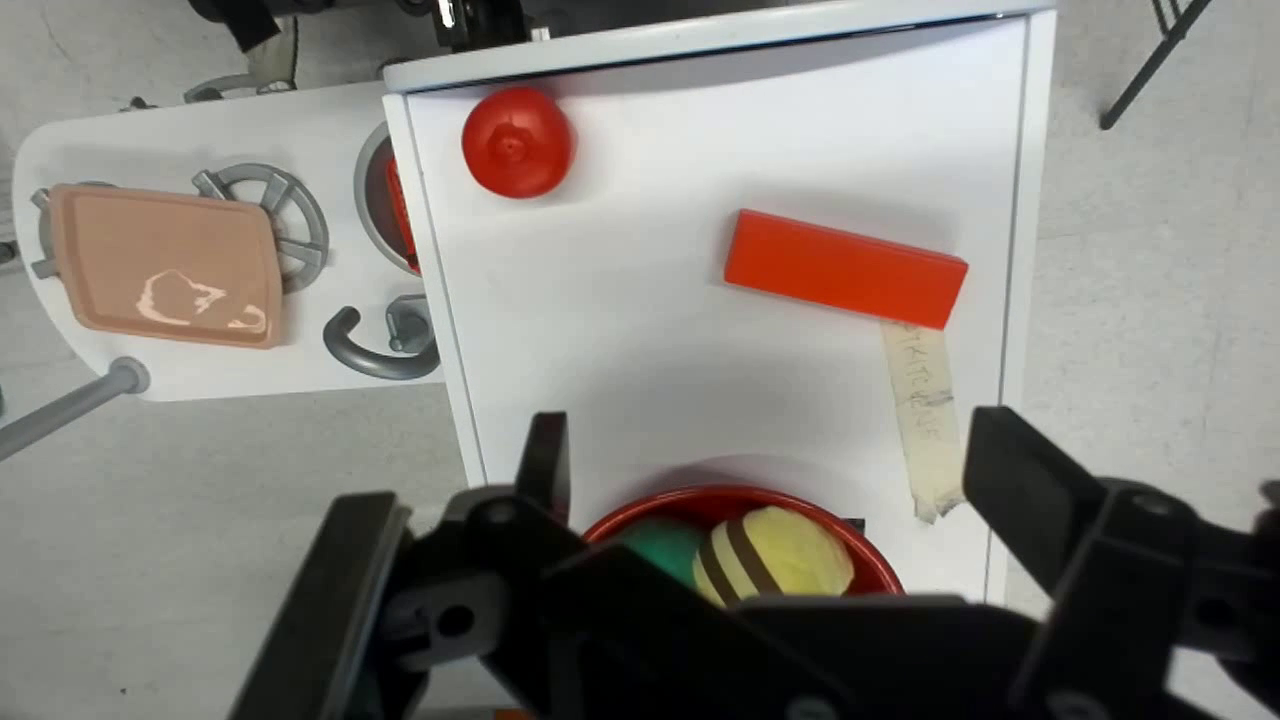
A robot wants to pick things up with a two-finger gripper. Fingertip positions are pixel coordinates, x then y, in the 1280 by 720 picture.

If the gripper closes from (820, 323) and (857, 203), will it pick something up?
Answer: Yes

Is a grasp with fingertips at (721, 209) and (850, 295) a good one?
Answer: No

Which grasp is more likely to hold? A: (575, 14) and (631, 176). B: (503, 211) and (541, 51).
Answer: B

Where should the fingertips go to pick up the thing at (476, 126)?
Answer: [[502, 60], [560, 215]]

